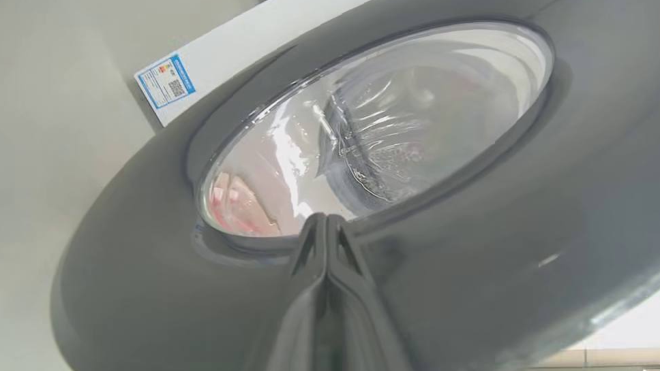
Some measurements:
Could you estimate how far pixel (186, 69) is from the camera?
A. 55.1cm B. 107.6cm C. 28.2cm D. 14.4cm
A
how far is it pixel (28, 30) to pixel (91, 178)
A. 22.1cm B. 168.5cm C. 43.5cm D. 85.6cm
A
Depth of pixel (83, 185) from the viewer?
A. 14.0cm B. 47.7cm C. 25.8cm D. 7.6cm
B
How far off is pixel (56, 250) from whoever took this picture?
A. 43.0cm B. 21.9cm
A
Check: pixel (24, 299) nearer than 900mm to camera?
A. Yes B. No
A
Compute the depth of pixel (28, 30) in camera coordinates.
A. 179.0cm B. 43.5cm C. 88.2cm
B
